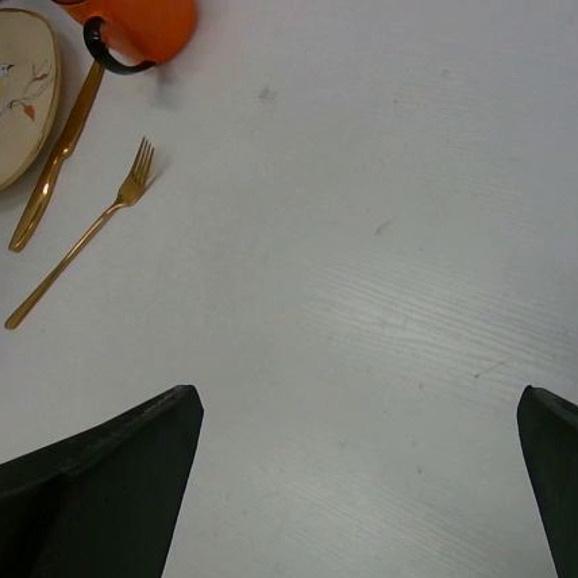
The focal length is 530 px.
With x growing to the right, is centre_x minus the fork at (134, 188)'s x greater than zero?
yes
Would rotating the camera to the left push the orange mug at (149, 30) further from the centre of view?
no
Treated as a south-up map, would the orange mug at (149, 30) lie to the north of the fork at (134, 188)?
no
